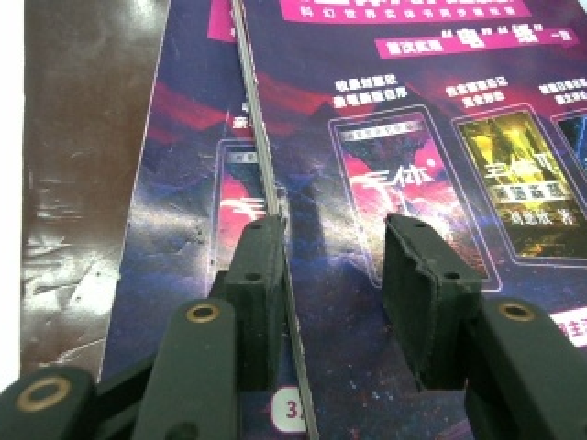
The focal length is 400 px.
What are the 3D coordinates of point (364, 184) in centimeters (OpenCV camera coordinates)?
(2.3, -1.2, 12.9)

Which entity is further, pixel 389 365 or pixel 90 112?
pixel 90 112

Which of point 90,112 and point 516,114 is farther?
point 516,114

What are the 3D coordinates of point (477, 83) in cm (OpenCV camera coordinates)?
(7.4, -5.5, 15.8)

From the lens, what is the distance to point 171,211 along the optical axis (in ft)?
0.39

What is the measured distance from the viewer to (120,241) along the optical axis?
0.376 ft

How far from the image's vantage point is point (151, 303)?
10.6cm

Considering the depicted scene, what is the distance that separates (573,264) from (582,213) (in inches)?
0.87

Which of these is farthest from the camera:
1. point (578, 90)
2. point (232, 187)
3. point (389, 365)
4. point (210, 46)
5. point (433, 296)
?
point (578, 90)

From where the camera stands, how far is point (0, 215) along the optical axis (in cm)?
11.3

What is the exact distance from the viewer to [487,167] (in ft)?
0.46

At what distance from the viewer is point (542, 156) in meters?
0.15

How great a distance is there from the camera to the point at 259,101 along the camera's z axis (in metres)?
0.14

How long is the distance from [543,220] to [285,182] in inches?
3.56

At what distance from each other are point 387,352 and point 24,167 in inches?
4.49

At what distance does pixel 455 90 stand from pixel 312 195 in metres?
0.08

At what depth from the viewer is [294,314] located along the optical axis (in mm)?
99

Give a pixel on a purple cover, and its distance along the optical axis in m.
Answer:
(466, 138), 0.145 m
